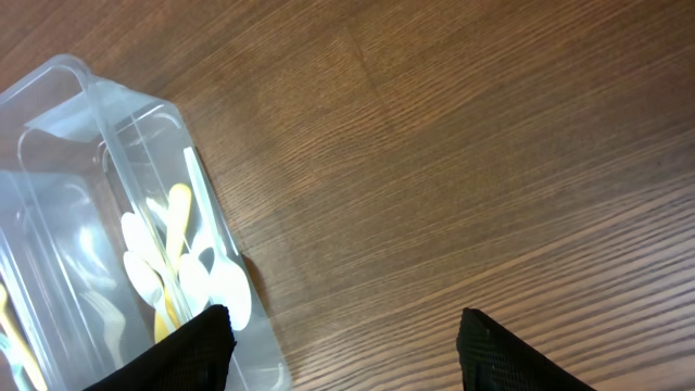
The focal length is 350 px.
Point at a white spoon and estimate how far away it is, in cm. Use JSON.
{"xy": [230, 289], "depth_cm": 30.6}
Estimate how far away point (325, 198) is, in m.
0.295
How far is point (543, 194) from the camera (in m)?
0.254
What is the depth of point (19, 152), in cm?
29.1
